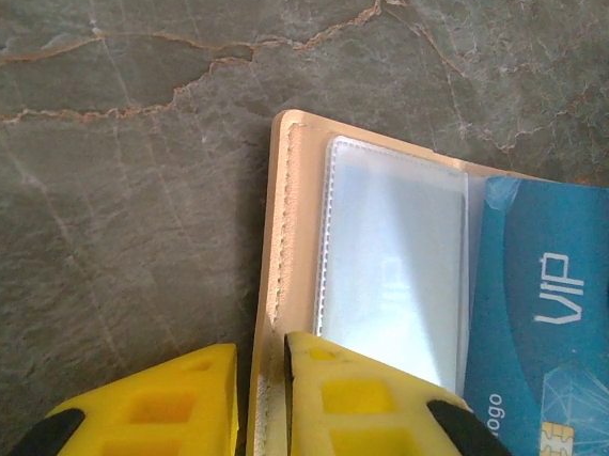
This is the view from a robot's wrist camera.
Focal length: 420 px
If the jaws kept going straight ahead, would they pass within 40 mm of the blue credit card at pixel column 540, row 307? Answer: No.
Would the hand remain short of the blue credit card at pixel column 540, row 307 following a 53 mm forward move along its axis? Answer: No.
